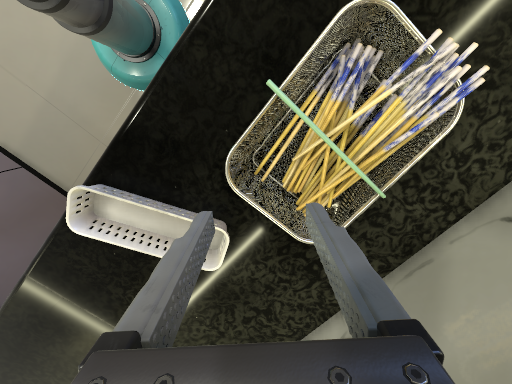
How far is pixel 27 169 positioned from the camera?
132.6 cm

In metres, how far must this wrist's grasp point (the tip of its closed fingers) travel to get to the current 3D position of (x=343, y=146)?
0.292

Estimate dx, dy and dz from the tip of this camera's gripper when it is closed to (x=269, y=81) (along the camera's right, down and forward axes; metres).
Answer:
(0.016, -0.172, 0.154)

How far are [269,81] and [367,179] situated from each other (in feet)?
0.693

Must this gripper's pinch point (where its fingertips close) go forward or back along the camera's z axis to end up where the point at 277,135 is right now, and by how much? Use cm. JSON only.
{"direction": "forward", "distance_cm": 26.6}

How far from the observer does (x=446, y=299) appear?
0.408 meters

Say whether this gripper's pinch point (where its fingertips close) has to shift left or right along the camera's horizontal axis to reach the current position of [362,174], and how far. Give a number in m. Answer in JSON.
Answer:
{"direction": "right", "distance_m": 0.165}

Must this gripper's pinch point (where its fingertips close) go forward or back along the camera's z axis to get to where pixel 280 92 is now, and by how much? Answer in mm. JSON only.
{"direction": "forward", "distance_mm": 158}

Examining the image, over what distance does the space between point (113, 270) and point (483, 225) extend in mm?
782

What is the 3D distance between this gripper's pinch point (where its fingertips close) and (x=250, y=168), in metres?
0.295

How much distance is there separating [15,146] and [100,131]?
51.5 centimetres

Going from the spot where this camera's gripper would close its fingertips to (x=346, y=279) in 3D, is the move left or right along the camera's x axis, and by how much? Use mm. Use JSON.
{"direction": "right", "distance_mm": 32}

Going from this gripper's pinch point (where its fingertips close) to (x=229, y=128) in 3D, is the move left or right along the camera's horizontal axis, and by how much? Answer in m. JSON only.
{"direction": "left", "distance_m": 0.052}

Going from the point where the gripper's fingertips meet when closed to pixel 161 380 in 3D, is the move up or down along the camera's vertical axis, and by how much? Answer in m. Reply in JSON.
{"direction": "down", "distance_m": 0.022}

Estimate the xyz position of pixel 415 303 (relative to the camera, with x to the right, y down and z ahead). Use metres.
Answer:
(0.306, 0.214, 0.443)

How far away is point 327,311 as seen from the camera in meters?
0.569

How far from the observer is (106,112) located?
4.092 feet

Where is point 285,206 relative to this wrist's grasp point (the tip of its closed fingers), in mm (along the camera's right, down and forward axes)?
(59, 12, 312)

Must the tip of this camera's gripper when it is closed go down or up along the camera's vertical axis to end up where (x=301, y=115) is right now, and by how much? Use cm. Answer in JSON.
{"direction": "up", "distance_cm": 12.9}

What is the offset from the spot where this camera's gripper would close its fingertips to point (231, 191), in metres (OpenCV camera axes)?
(-0.052, -0.020, 0.304)
